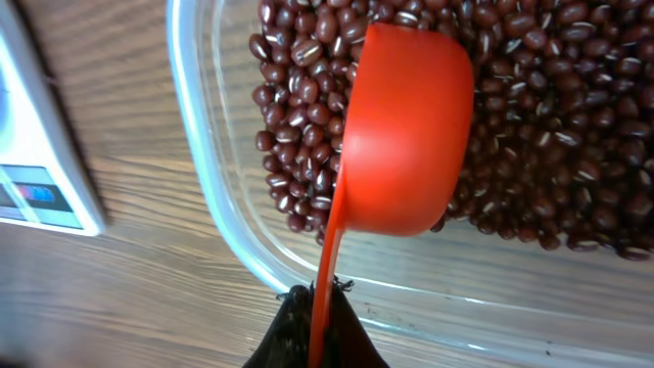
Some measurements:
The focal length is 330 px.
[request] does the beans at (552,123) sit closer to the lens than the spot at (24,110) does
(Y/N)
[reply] Y.
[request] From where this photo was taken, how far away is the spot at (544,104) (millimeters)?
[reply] About 105 millimeters.
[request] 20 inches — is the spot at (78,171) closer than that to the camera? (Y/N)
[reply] Y.
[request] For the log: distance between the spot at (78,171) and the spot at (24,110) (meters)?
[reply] About 0.048 meters apart.
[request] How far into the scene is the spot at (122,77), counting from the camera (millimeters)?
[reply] The depth is 199 millimeters.
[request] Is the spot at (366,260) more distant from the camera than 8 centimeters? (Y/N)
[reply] Y.
